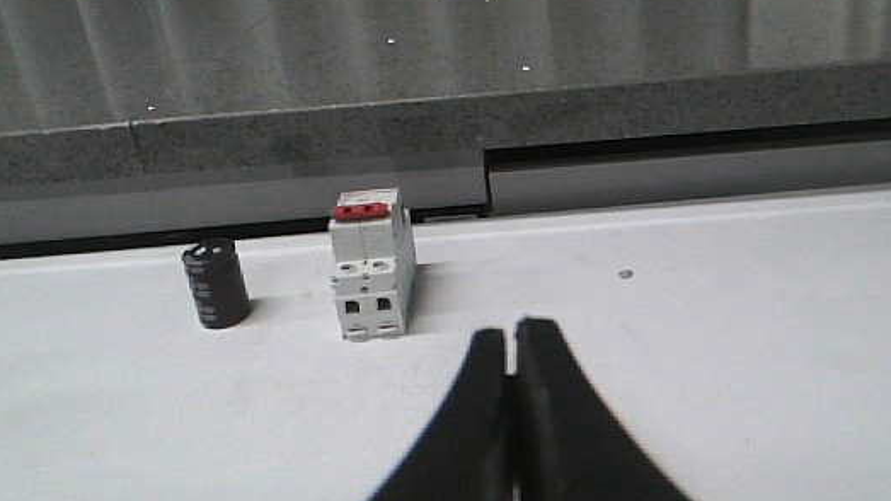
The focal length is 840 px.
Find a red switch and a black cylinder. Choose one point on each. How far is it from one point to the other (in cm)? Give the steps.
Red switch: pixel (348, 212), depth ≈ 46.7 cm
Black cylinder: pixel (212, 264), depth ≈ 48.4 cm
Difference across the image ≈ 8.7 cm
Depth difference = 48.4 - 46.7 = 1.7 cm
Total distance = √(difference across the image² + depth difference²) = √(8.7² + 1.7²) = 8.9 cm
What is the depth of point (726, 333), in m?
0.448
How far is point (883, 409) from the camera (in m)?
0.386
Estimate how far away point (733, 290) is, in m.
0.486
